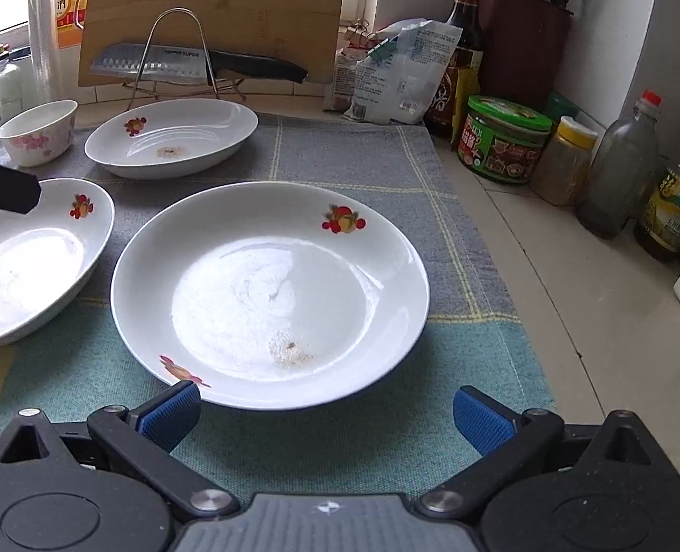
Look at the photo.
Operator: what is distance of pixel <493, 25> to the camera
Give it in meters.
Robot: 0.404 m
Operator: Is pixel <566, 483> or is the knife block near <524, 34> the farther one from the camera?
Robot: the knife block near <524, 34>
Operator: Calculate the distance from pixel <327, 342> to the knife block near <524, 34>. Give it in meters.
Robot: 0.464 m
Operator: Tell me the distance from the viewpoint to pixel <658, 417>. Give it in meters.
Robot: 0.210 m
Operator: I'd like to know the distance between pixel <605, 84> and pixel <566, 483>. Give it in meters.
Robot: 0.488 m
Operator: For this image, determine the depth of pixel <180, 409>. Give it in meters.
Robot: 0.116 m
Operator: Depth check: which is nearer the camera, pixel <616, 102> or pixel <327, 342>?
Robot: pixel <327, 342>
